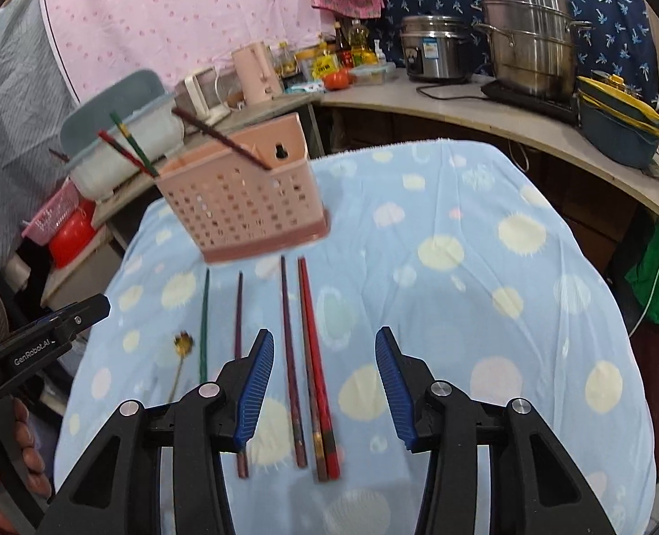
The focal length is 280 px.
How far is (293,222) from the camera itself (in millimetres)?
333

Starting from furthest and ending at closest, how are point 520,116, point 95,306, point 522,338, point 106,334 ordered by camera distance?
point 520,116 > point 106,334 > point 522,338 > point 95,306

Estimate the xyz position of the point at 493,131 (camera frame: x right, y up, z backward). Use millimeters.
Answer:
(338, 279, -454)

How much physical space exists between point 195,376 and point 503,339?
0.295 meters

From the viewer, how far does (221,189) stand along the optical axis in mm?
287

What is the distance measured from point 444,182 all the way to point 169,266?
434 mm

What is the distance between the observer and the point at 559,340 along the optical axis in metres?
0.178

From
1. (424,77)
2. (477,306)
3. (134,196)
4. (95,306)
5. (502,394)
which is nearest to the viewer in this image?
(95,306)

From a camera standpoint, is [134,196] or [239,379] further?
[134,196]

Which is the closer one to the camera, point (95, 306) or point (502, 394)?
point (95, 306)

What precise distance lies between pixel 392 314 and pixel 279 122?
0.805ft

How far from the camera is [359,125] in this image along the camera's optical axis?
35.88 inches

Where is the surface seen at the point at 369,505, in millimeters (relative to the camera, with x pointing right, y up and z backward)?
(29, -167, -142)

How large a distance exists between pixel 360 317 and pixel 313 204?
145mm

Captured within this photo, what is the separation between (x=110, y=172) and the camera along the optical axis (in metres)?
0.582

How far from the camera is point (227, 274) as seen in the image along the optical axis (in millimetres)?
345

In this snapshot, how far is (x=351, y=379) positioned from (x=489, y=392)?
0.376 ft

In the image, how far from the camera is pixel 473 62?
78.0 centimetres

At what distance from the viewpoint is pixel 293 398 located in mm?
215

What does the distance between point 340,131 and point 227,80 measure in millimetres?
513

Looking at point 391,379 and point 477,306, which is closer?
point 391,379

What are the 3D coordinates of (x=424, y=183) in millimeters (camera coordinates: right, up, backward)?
(137, 120, -374)

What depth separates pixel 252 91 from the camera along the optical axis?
868mm
